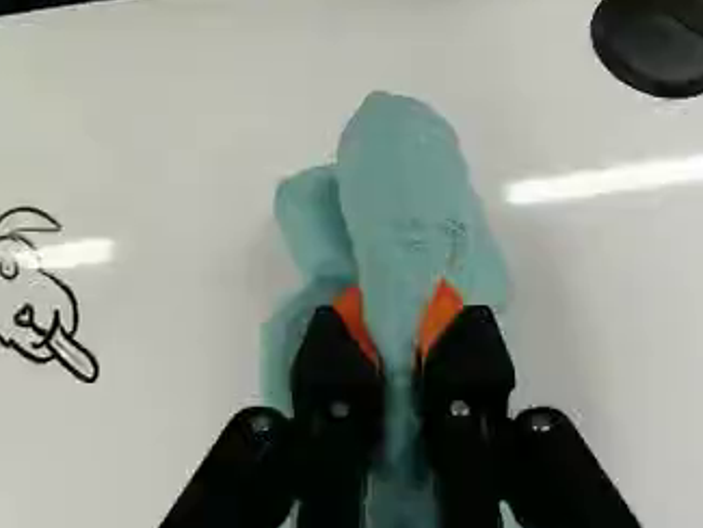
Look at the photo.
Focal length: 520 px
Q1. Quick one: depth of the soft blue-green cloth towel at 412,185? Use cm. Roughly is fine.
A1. 16 cm

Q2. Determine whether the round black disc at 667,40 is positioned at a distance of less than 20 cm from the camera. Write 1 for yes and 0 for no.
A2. 0

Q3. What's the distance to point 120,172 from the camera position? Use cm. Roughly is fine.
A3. 31 cm

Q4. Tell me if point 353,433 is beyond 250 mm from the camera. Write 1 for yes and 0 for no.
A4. 0

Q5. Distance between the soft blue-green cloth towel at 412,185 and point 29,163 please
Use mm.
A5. 260 mm

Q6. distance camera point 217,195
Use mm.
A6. 299 mm

